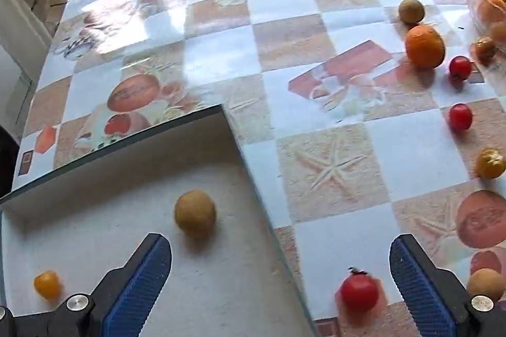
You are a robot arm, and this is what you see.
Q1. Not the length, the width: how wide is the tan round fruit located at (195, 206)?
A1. 2.6cm

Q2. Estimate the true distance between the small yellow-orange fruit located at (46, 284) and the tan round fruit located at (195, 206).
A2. 13.4cm

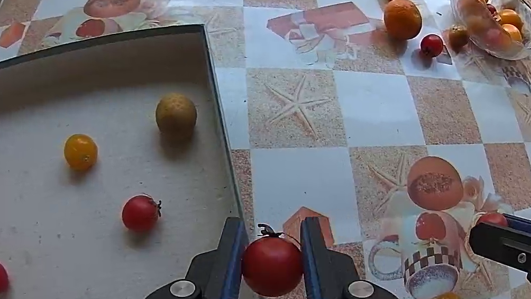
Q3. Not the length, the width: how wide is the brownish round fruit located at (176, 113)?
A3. 2.4cm

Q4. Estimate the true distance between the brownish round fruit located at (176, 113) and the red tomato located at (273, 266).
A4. 11.0cm

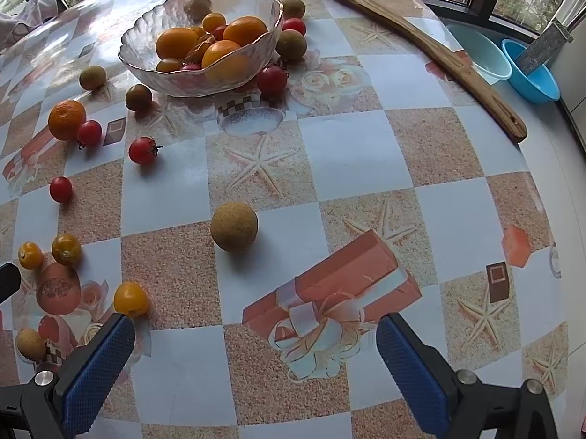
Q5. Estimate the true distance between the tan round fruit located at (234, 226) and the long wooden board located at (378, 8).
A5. 25.9cm

